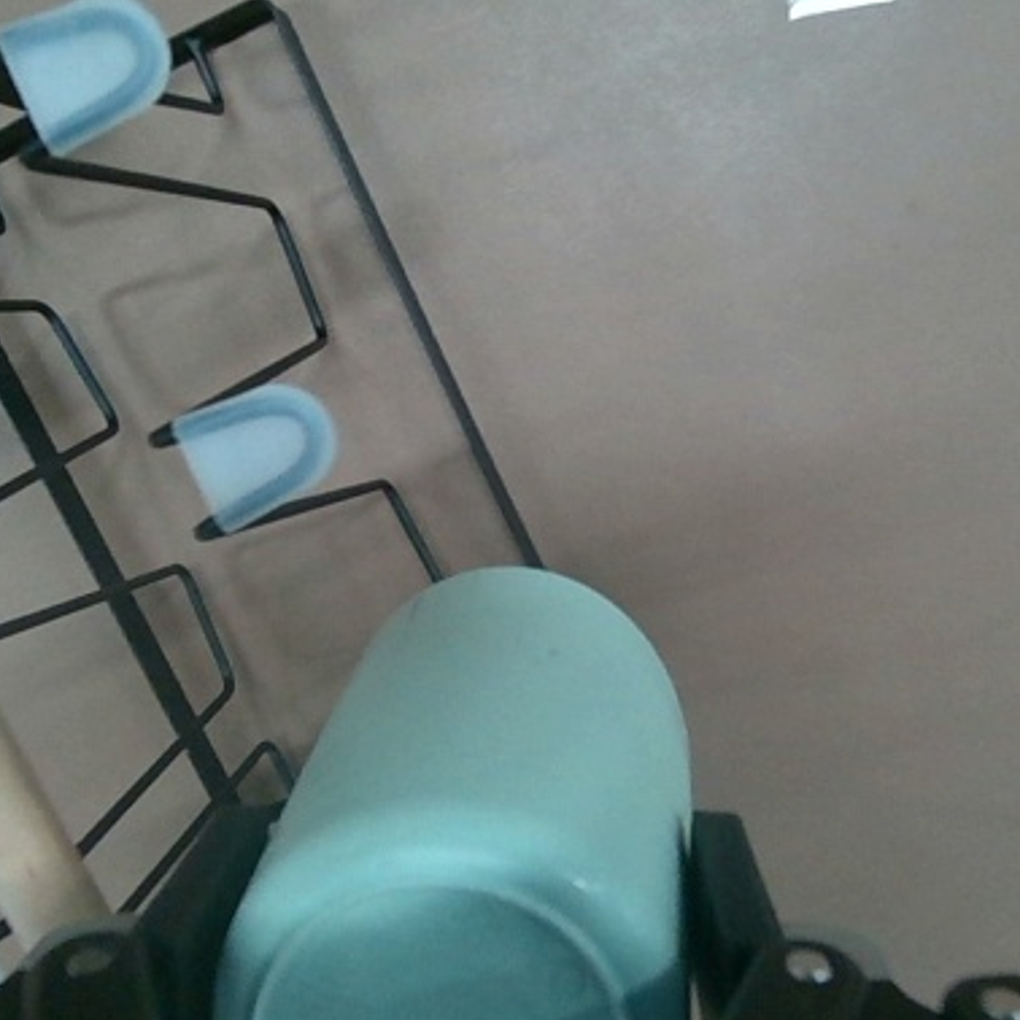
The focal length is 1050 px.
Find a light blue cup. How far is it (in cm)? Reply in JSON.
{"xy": [454, 945], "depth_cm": 11.8}
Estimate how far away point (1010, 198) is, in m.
0.302
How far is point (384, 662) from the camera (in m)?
0.173
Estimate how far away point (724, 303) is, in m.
0.314
